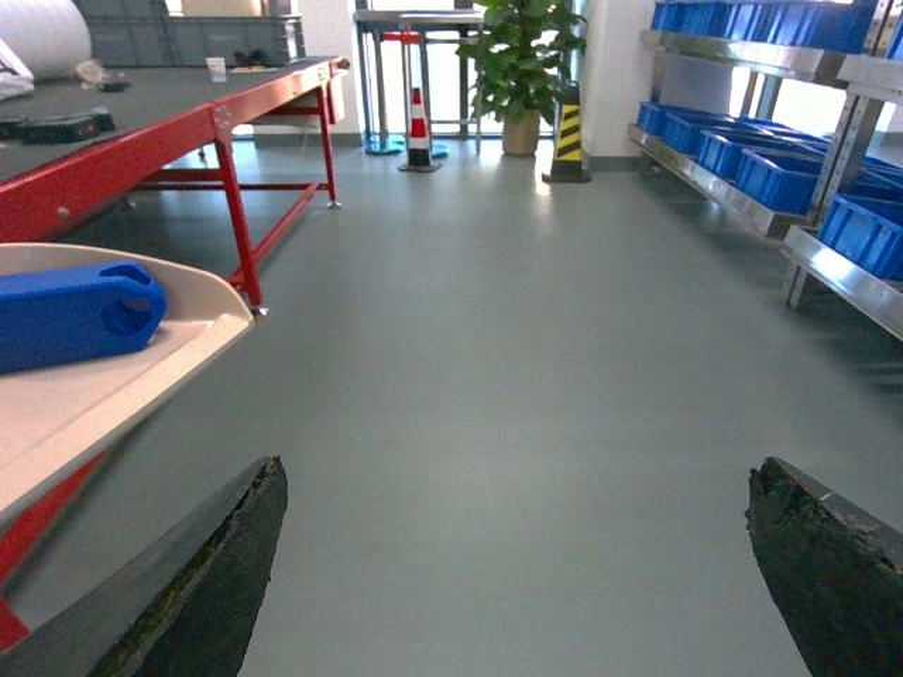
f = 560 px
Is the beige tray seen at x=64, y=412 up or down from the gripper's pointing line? To aim directly at the beige tray seen at x=64, y=412, the end effector must shift, in its own frame, down.
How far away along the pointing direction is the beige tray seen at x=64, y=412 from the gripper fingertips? The fingertips would draw even with the beige tray seen at x=64, y=412 after a forward move of 143 millimeters.
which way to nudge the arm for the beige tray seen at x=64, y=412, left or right Aligning the TCP with the beige tray seen at x=64, y=412 requires a shift to the left.
